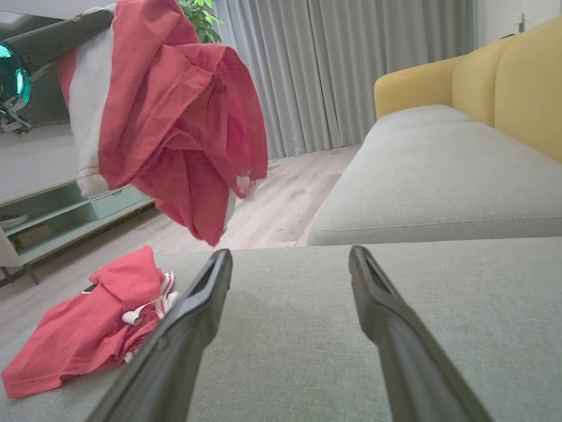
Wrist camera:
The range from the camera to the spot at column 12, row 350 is 38.4 cm.
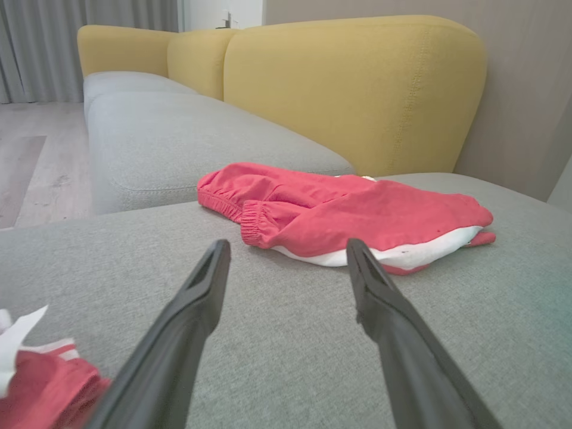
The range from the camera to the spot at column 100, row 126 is 80.8 cm.
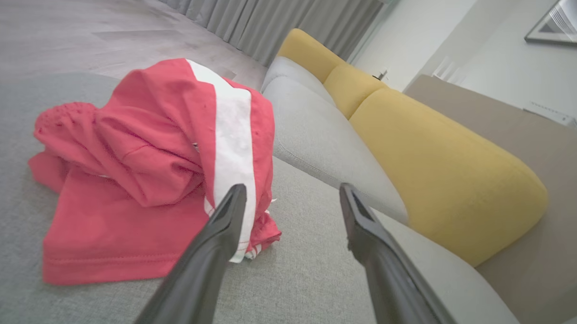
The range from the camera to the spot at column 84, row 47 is 112.6 cm.
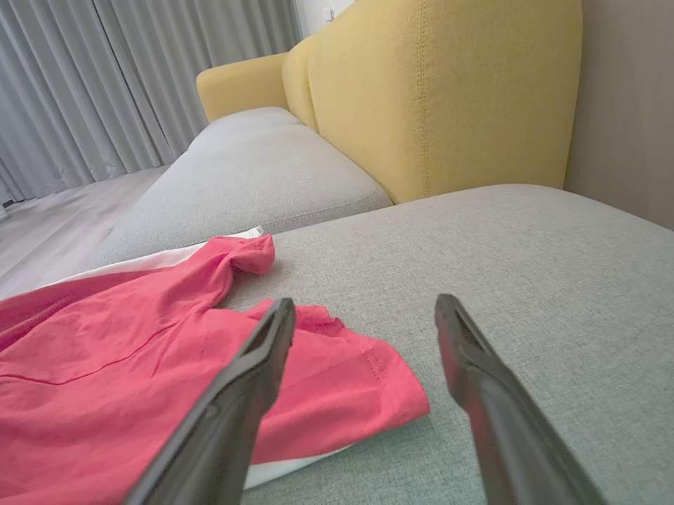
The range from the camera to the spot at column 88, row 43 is 298.8 cm.
